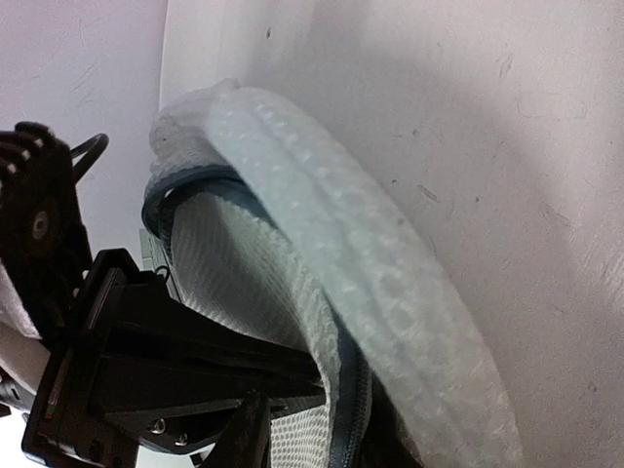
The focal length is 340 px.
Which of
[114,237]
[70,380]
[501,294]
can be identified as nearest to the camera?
[501,294]

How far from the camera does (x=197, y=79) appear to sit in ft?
0.75

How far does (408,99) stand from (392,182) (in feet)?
0.07

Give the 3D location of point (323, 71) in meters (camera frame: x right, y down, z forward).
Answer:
(0.006, -0.053, 0.101)

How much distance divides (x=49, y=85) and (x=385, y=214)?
19.40 inches

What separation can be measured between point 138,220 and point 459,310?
561 millimetres

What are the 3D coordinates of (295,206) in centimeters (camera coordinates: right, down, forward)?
(-0.2, -0.7, 8.2)

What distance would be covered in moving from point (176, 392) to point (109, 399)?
0.075 feet

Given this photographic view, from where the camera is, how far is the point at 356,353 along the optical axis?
0.08 metres

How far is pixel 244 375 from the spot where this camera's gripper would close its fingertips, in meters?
0.02

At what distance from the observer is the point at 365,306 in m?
0.07

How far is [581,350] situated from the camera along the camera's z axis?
1.78 inches

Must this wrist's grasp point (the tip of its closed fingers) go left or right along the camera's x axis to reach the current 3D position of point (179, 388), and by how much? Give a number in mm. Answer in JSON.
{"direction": "left", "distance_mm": 40}

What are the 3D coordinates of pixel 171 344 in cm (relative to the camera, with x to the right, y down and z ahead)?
(-4.8, 3.9, 10.8)

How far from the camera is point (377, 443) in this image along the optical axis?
0.209ft

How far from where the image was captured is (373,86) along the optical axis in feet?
0.27

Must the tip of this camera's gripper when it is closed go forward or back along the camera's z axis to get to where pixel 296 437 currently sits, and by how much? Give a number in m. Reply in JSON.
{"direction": "forward", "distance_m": 0.025}

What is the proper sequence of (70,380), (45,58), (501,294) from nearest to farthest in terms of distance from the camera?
(501,294) → (70,380) → (45,58)

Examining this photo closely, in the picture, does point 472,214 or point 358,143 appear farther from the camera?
point 358,143

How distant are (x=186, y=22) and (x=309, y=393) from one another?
309mm

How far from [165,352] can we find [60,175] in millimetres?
72

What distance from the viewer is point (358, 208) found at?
75 mm

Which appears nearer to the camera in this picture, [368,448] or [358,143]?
[368,448]

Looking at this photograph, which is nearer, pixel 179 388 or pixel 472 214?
pixel 472 214

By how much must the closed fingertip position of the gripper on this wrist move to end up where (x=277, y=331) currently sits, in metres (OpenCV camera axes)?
(-0.011, -0.015, 0.030)

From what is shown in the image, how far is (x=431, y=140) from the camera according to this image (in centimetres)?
7.1

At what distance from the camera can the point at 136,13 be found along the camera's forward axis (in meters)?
0.35
